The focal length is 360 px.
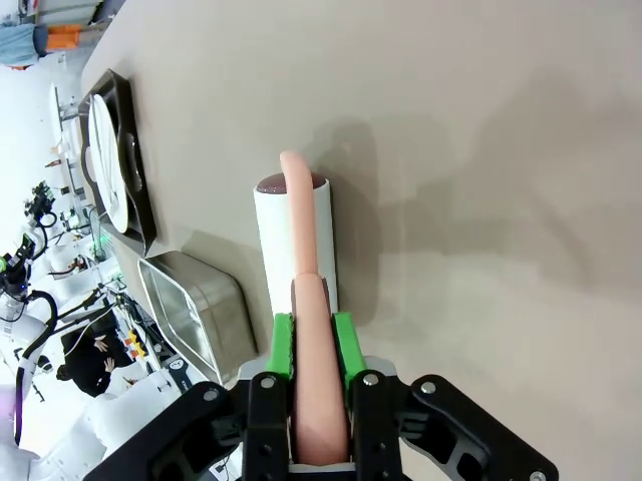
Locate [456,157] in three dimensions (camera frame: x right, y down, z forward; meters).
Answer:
(0.062, -0.041, 0.156)

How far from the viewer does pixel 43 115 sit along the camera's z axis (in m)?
3.160

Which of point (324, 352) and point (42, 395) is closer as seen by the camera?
point (324, 352)

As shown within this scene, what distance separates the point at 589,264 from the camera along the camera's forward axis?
12.5 cm

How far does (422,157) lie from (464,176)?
24mm

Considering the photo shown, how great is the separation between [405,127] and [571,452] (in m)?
0.208

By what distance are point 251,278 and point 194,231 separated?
112mm

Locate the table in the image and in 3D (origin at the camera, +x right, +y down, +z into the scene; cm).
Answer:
[502, 200], at (8.0, -2.1, 14.7)

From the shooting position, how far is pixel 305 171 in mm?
170

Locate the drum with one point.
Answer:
(276, 242)

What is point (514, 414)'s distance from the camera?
0.176 metres

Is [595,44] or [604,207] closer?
[595,44]

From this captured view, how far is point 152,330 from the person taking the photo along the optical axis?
1807mm

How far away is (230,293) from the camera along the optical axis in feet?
1.125

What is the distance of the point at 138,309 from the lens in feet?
5.819

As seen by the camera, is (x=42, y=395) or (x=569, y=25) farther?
(x=42, y=395)

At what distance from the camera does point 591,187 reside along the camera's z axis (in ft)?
0.379

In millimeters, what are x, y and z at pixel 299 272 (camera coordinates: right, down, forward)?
(-11, 12, 172)

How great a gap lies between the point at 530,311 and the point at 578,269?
1.33 inches
